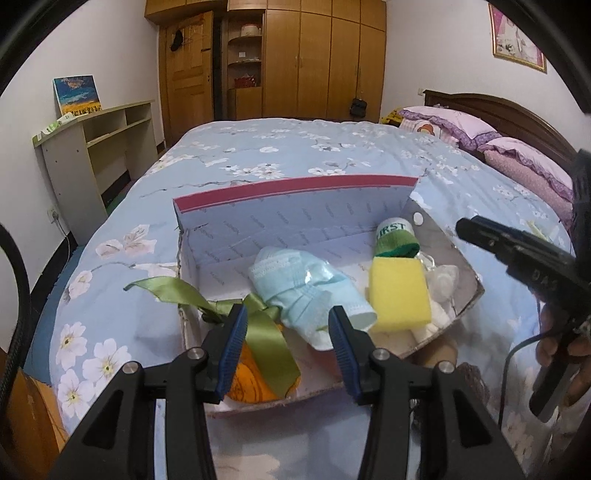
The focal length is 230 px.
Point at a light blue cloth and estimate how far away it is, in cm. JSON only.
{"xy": [292, 280], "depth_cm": 18.9}
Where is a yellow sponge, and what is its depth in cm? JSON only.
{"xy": [399, 294], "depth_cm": 18.2}
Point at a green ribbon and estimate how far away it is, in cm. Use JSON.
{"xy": [273, 359], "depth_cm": 13.9}
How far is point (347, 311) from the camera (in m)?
0.15
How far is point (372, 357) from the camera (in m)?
0.07
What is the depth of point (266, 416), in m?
0.14
